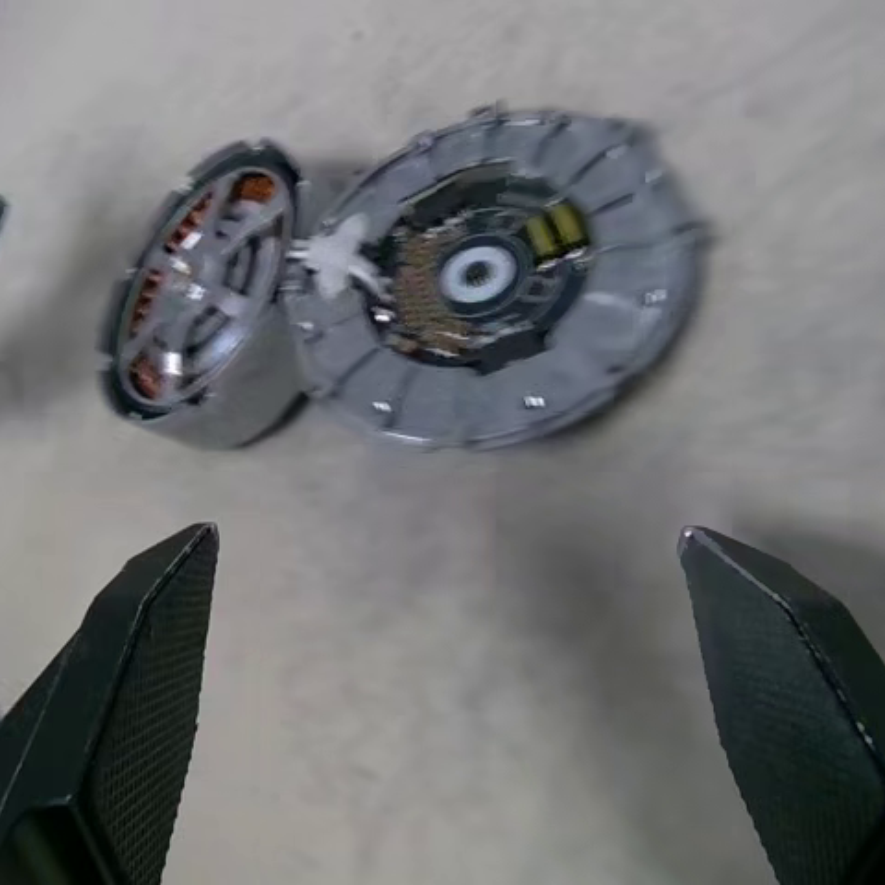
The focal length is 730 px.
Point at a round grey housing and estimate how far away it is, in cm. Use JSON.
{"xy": [498, 275], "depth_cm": 15.1}
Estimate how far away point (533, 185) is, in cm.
15.6
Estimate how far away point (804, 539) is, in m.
0.114
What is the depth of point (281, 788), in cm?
15.2
